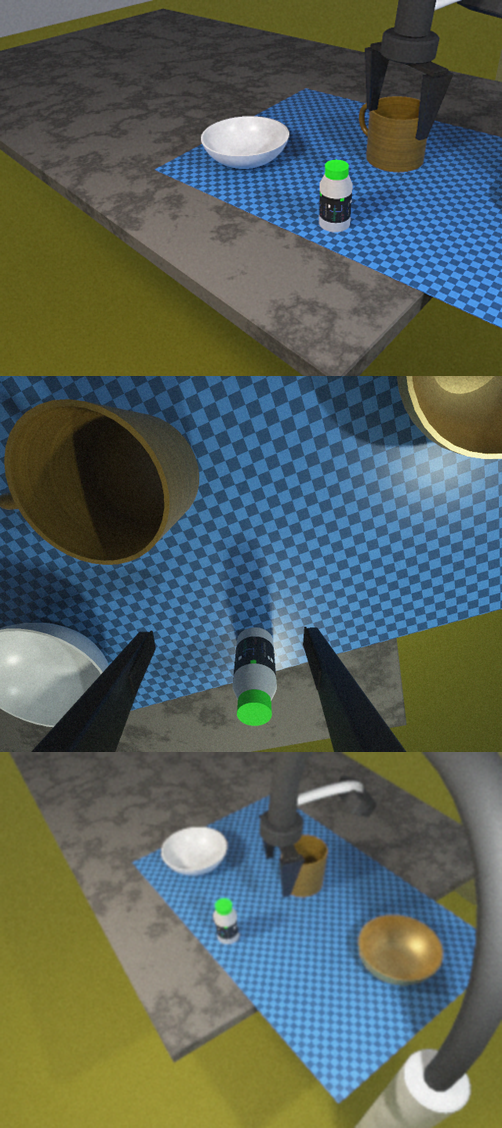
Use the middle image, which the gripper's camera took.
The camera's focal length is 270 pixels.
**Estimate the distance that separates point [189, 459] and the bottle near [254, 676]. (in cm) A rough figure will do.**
19 cm.

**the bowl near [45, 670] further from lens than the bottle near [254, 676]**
Yes.

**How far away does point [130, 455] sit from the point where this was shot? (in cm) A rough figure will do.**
22 cm.

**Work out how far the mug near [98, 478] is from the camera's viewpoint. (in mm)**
234 mm.

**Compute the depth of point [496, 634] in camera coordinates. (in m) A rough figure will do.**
1.24 m.

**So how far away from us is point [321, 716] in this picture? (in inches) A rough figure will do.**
14 in.

